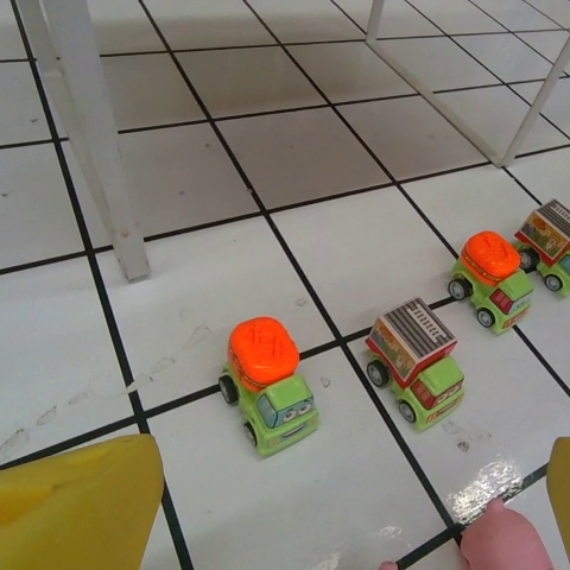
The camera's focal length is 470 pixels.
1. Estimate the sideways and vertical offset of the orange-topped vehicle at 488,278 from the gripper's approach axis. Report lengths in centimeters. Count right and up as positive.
(7.4, -3.6)
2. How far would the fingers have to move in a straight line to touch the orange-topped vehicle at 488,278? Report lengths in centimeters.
18.2
